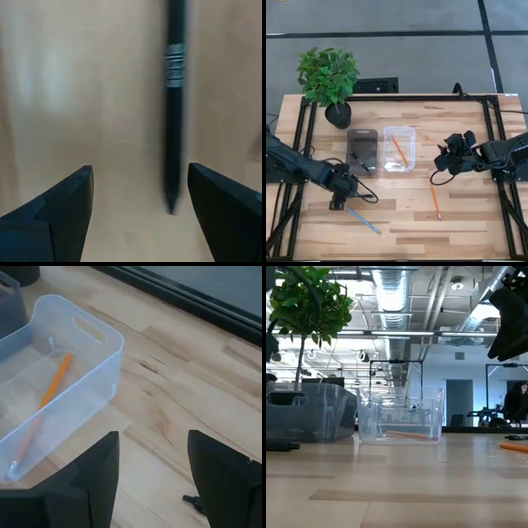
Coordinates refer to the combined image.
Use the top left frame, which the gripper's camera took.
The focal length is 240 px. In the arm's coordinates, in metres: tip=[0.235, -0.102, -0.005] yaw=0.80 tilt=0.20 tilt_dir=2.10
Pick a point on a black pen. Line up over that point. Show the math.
Black pen: at (174, 109)
Where the gripper would land: (137, 169)
Offset right in the image ≈ 0.017 m
Offset up in the image ≈ 0.029 m
Image right, in the arm's axes = (cos(yaw), sin(yaw)) = (cos(0.80), sin(0.80)) = (0.697, 0.717)
Image up, in the arm's axes = (-sin(yaw), cos(yaw)) = (-0.717, 0.697)
Move = offset right × image right + offset up × image up = 0.017 × (0.697, 0.717) + 0.029 × (-0.717, 0.697) = (-0.009, 0.032) m
Target = tip + move = (0.235, -0.102) + (-0.009, 0.032) = (0.226, -0.070) m
Length of the move = √((-0.009)² + 0.032²) = 0.033 m
Lined up to begin with (within 0.02 m)? 0.033 ≥ 0.02, so no
